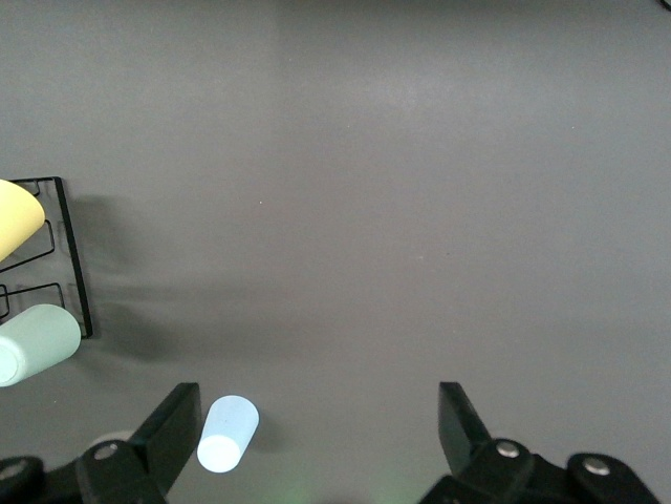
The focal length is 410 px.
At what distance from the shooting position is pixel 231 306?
1.890ft

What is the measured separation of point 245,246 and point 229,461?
28.5 cm

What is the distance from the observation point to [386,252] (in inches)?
22.15

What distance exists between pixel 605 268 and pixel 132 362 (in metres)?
0.697

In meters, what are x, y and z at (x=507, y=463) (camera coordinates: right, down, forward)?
(0.042, 0.052, 0.099)

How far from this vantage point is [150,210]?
21.43 inches

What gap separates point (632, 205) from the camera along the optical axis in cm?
55.4

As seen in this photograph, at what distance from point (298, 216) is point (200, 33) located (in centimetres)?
25.6

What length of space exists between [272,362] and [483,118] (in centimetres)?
44.8

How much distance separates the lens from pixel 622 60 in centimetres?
51.3

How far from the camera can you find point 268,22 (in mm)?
496

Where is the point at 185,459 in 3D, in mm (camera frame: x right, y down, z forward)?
(-53, 71, 139)

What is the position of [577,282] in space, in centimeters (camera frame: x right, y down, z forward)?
(34.2, 4.2, 57.7)

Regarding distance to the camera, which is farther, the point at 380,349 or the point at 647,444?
the point at 647,444

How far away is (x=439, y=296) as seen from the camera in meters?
0.578

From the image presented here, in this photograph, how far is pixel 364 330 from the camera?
0.587 metres

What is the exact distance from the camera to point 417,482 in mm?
646

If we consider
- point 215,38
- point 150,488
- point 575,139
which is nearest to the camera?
point 150,488

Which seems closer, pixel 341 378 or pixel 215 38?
pixel 215 38

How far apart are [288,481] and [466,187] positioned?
525 mm

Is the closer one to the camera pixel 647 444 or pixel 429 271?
pixel 429 271

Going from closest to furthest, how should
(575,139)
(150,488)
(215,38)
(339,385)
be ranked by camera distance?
1. (150,488)
2. (215,38)
3. (575,139)
4. (339,385)

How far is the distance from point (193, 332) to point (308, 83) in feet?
1.239
